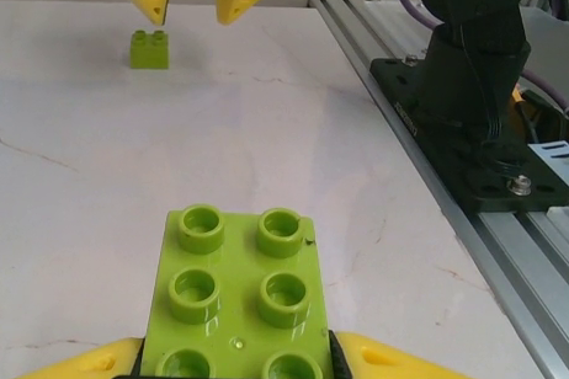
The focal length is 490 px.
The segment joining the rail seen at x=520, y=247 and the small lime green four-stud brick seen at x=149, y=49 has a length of 30 centimetres.
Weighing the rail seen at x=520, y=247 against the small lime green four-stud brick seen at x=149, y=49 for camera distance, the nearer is the rail.
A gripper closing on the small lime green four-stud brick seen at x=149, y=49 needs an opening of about 3 centimetres.
